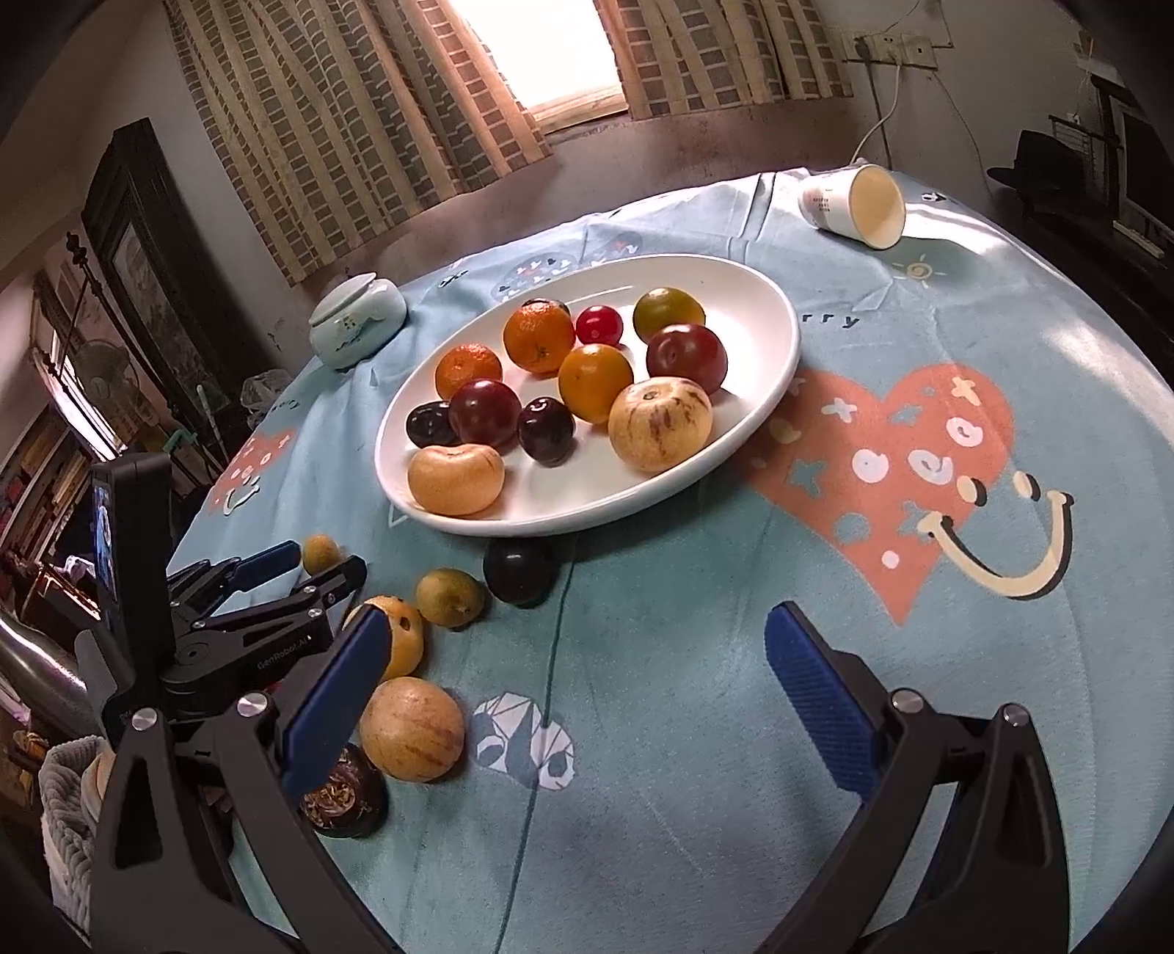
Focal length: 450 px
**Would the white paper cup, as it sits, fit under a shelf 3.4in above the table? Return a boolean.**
True

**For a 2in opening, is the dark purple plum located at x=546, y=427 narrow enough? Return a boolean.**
True

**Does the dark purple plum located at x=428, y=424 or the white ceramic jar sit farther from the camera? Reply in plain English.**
I'd go with the white ceramic jar.

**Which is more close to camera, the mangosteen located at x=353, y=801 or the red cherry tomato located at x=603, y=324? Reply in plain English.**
The mangosteen is closer.

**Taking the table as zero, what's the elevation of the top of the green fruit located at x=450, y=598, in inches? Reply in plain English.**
Its top is 0.8in up.

